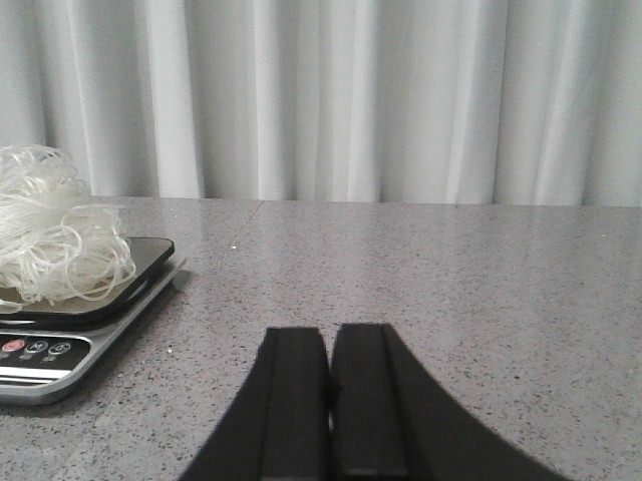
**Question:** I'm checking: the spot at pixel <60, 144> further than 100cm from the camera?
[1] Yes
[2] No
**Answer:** [2]

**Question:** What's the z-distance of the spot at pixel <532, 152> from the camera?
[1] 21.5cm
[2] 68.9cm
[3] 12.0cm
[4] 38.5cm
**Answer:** [2]

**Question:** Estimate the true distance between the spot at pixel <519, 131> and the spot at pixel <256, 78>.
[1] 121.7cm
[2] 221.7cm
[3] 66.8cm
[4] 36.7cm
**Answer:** [4]

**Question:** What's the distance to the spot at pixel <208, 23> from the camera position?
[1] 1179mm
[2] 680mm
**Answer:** [2]

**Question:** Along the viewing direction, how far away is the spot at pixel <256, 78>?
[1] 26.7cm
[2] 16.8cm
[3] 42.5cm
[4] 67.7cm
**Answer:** [4]

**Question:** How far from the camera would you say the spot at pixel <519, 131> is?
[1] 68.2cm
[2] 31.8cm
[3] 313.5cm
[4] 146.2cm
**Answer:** [1]

